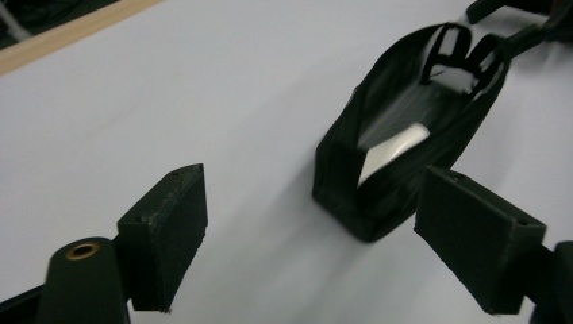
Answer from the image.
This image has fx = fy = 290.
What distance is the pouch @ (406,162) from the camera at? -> Approximately 16.7 centimeters.
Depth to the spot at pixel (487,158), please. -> I'd estimate 24.9 centimeters.
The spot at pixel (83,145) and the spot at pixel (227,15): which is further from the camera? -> It would be the spot at pixel (227,15).
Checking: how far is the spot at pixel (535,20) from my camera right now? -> I'd estimate 37.6 centimeters.
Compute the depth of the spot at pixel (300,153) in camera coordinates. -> Roughly 25.5 centimeters from the viewpoint.
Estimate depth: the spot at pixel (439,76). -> Roughly 29.9 centimeters.
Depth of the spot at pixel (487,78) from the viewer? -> Around 26.2 centimeters.
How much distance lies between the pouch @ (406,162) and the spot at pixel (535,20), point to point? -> That's roughly 37.6 centimeters.
